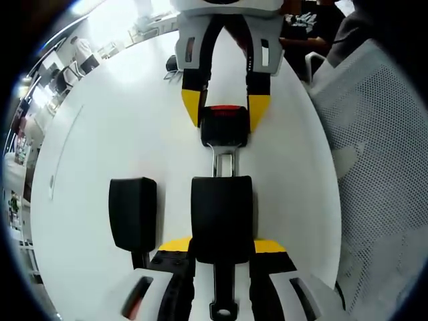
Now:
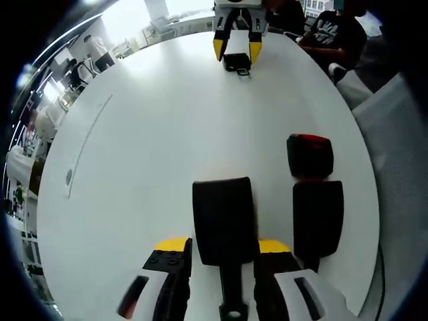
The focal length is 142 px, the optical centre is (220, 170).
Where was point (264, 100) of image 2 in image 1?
hidden
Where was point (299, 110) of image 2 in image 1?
[236, 90]
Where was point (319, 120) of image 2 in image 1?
hidden
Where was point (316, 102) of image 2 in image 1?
hidden
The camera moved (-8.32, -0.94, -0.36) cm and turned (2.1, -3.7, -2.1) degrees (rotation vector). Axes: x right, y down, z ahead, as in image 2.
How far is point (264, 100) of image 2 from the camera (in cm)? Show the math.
Match in image 1: hidden, so can't triangulate
Depth by eye ≈ 18.7 cm
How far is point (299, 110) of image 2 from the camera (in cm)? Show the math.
Match in image 1: (236, 90)
Lens distortion: too large to triangulate
Depth by eye ≈ 17.6 cm
